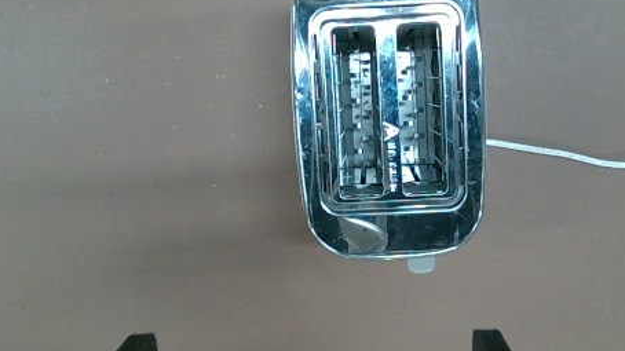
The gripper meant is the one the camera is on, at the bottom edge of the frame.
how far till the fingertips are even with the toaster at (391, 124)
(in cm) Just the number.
28.2
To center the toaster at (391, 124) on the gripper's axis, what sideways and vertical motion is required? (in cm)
4.6 right, then 4.6 up
